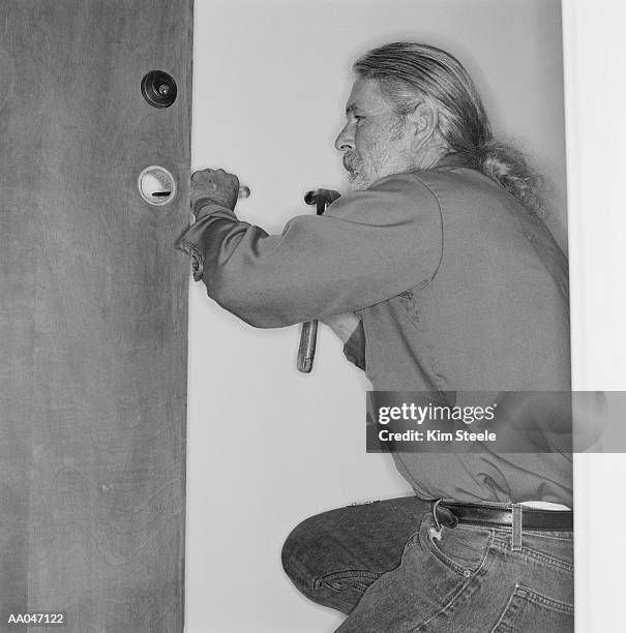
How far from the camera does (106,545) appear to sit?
3.86 ft

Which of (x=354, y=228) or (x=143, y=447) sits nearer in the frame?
(x=354, y=228)

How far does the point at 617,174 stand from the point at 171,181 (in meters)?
0.62

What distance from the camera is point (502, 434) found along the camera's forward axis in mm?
1059

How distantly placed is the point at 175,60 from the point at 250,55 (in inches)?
22.6

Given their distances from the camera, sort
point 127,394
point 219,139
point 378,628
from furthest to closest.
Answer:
point 219,139, point 127,394, point 378,628

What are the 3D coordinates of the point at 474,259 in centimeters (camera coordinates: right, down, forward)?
(20, -7, 105)

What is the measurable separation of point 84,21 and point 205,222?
1.14 feet

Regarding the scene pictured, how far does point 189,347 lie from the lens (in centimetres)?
173

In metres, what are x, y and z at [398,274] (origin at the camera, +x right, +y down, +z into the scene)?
(0.11, -0.05, 1.03)

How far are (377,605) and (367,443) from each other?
0.76m

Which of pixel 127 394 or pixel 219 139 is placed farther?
pixel 219 139

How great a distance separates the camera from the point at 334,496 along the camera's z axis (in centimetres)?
179

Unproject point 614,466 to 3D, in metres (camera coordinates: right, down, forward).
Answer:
(0.31, 0.15, 0.85)

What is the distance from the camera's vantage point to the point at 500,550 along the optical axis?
1.00 metres

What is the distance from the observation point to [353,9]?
5.71 feet

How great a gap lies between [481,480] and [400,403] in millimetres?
155

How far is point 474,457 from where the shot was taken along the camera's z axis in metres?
1.05

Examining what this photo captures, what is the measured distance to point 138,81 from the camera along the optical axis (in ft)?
3.91

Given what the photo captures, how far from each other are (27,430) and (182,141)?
460 mm

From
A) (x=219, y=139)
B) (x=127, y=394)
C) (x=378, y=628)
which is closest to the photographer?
(x=378, y=628)

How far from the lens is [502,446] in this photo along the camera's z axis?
105 centimetres

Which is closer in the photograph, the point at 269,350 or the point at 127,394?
the point at 127,394
